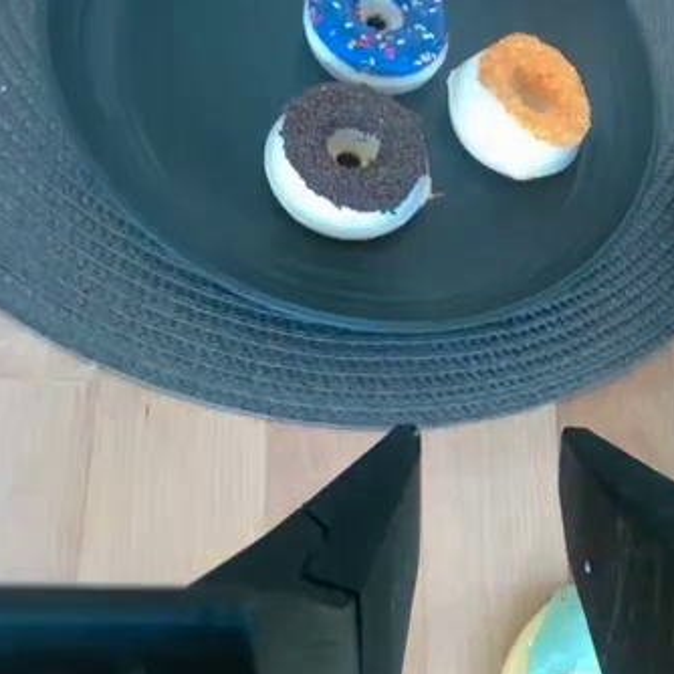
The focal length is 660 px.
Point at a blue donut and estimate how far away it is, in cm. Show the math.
Position in the image: (384, 37)
Endpoints: (319, 39), (446, 39)
Apparent size = 446 − 319 = 127 px
True size ≈ 4.3 cm
Distance = focal length × true size / apparent size = 660 × 4.3 / 127 = 22.3 cm
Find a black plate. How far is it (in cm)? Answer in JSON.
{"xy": [182, 71], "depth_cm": 20.8}
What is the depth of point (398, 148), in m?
0.202
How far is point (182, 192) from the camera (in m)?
0.194
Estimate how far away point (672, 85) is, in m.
0.272
